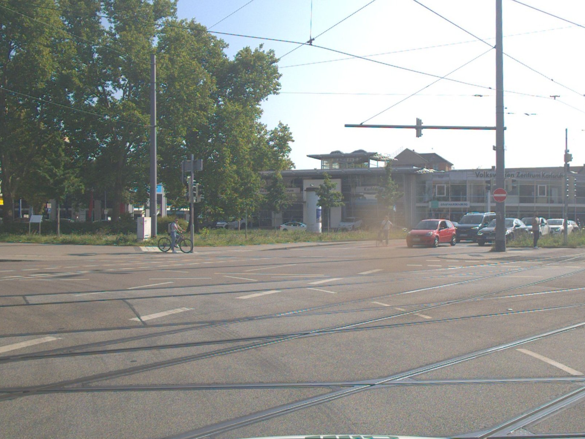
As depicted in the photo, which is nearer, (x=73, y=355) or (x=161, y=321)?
(x=73, y=355)

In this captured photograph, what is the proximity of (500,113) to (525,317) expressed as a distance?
19111 mm

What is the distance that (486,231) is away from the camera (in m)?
32.2

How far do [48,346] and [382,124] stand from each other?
24440 mm

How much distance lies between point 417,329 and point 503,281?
6880mm

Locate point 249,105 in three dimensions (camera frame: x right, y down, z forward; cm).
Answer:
(-409, -1048, 5701)

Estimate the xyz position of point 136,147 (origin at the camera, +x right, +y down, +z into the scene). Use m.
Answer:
(-11.76, -5.16, 45.09)

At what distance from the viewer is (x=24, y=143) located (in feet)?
162

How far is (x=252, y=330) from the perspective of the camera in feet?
26.2

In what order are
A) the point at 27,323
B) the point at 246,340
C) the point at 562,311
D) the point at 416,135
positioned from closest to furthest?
the point at 246,340, the point at 27,323, the point at 562,311, the point at 416,135

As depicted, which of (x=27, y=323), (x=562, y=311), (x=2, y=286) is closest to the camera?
(x=27, y=323)

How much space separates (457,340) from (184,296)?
5834 millimetres

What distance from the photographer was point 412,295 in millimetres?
11394

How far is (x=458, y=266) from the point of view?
17826 millimetres

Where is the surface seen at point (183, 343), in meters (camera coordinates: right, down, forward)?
(-1.32, 1.43, 7.25)

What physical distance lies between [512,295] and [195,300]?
606 cm

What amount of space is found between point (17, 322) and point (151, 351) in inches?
108

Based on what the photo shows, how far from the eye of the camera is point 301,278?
14.6 metres

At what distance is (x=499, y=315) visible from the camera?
9.11m

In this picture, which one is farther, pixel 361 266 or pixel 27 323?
pixel 361 266

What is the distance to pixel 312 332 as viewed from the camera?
25.6 ft

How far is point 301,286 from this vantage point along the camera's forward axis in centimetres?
1303

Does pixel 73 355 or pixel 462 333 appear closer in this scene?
pixel 73 355
